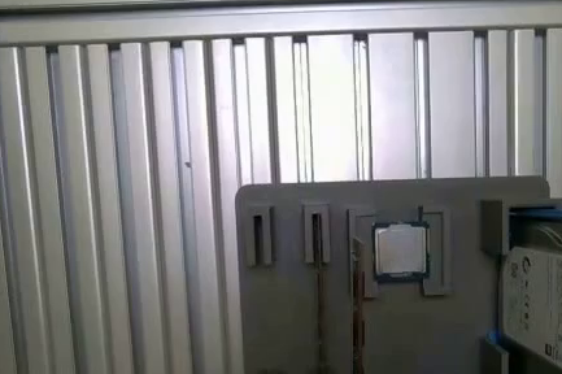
**Which vertical edge of the frame is not the closest one to the small square silver processor chip at (399, 251), left or right?**
left

**Which direction, right or left, would a camera pan that heads toward the small square silver processor chip at (399, 251)?**
right

